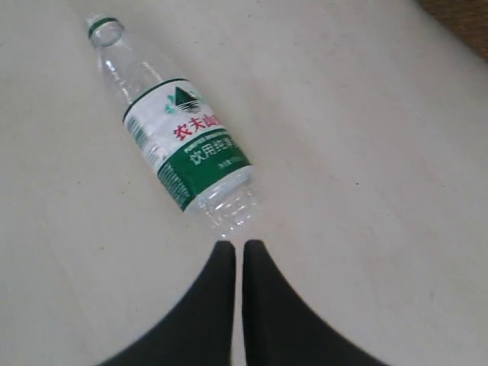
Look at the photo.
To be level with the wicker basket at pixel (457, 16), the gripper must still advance 9.4 in.
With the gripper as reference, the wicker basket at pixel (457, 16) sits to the right.
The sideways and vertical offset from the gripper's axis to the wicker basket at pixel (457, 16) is 7.3 in to the right and 3.1 in up.
